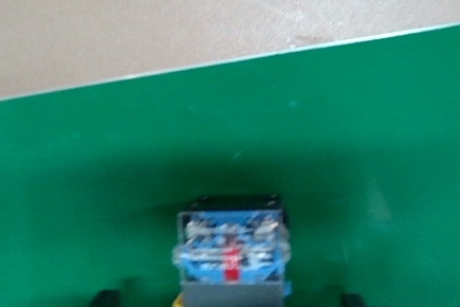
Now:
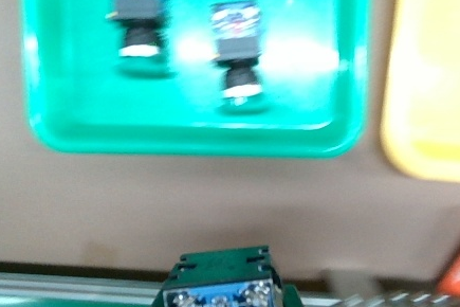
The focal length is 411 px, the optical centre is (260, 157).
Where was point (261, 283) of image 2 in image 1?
moved
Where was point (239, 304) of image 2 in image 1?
moved
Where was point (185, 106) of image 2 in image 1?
out of view
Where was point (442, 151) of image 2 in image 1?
out of view
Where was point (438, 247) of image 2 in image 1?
out of view
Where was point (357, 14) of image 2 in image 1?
out of view
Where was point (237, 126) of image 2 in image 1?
out of view
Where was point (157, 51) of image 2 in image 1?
out of view
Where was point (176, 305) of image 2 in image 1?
moved
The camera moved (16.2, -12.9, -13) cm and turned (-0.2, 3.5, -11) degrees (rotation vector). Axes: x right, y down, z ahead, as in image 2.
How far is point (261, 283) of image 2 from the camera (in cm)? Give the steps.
Same point in image 1: it moved, so can't triangulate
Estimated depth ≈ 12.7 cm
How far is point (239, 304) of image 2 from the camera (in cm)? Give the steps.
Same point in image 1: it moved, so can't triangulate
Estimated depth ≈ 12.6 cm
